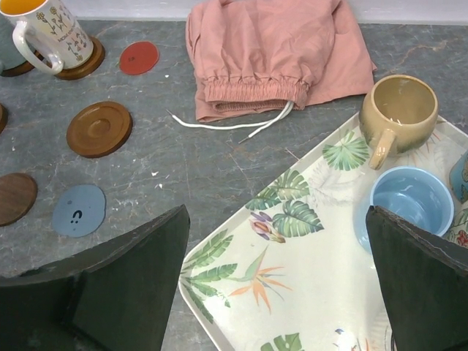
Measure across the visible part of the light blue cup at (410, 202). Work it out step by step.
Physical size ≈ 12.7 cm
Endpoints: (353, 214), (450, 195)
Size in the image = √((450 − 353)² + (214 − 195)²) = 99 px
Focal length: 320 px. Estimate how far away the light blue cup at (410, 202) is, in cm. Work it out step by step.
Depth = focal length × physical size / size in the image = 320 × 12.7 / 99 = 41.1 cm
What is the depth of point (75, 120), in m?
0.540
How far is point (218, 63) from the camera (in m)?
0.498
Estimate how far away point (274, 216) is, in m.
0.443
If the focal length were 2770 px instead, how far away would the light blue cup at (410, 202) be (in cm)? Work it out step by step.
Depth = focal length × physical size / size in the image = 2770 × 12.7 / 99 = 355.3 cm
